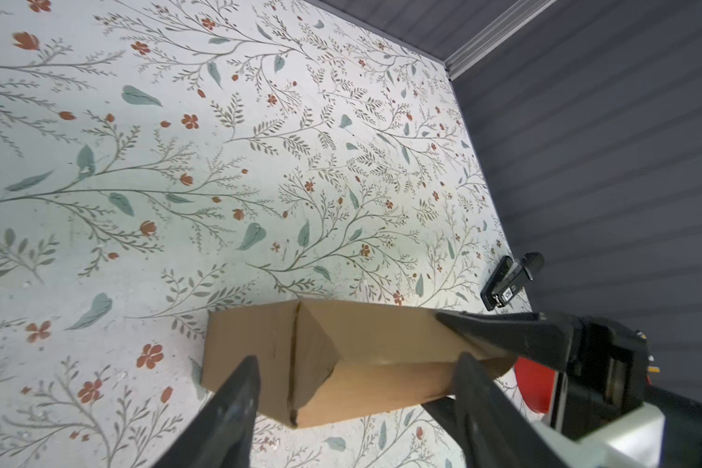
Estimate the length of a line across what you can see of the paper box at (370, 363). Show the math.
Real size ≈ 22.3 cm
Opposite edges: (203, 363), (513, 363)
Size in the image = 513 − 203 = 310 px
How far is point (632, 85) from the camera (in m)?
0.573
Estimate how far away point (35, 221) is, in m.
0.217
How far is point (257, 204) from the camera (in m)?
0.329
